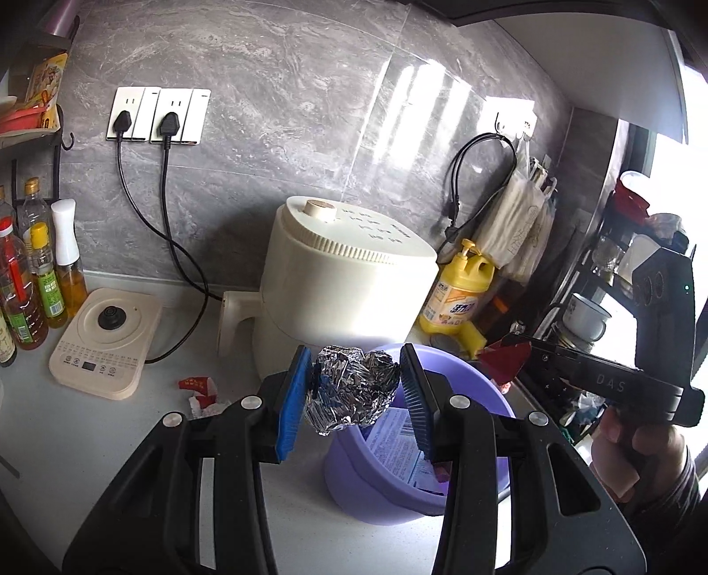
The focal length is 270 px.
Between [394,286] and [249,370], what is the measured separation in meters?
0.265

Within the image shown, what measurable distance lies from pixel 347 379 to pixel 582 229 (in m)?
0.761

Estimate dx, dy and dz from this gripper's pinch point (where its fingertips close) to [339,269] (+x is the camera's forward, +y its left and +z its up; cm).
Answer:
(13.0, 1.3, 4.9)

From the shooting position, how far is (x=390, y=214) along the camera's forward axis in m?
0.514

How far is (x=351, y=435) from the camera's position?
17.8cm

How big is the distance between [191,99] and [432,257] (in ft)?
1.348

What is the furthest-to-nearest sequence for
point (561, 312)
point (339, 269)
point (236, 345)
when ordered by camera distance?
point (561, 312) > point (236, 345) > point (339, 269)

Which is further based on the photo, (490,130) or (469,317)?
(469,317)

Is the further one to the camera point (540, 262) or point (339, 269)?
point (540, 262)

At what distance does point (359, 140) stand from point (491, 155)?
317mm

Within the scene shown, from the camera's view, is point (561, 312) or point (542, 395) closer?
point (542, 395)

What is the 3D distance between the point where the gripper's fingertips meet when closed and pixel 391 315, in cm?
18.8

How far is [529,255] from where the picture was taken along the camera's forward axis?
585 millimetres

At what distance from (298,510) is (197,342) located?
0.307 meters

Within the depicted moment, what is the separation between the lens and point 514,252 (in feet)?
1.846

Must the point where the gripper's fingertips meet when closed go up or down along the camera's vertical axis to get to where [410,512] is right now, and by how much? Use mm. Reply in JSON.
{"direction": "down", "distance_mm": 156}

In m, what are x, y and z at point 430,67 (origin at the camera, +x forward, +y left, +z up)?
(0.367, -0.141, 0.396)

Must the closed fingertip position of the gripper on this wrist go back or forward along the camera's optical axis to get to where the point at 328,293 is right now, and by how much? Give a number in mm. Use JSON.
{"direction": "forward", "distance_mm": 140}

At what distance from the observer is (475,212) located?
0.573 m

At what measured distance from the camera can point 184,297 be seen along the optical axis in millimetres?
437

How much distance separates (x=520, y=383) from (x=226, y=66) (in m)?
0.888

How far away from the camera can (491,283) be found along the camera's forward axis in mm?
673

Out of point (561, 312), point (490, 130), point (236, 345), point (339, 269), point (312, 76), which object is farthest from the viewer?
point (561, 312)

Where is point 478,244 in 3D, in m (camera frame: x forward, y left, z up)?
(0.565, -0.281, 0.088)

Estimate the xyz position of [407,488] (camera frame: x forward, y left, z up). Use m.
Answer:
(0.146, -0.037, -0.141)

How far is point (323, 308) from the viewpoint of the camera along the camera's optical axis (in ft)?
0.914

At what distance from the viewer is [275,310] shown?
30.7 centimetres
